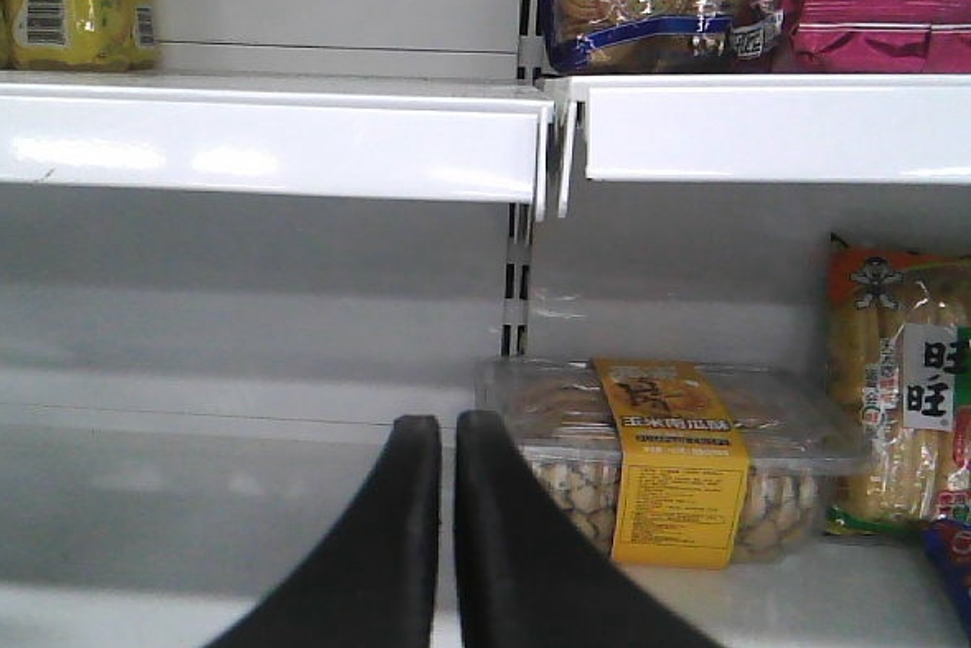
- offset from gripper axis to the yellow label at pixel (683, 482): Right by 0.143 metres; down by 0.221 metres.
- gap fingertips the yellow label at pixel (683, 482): 0.401 metres.
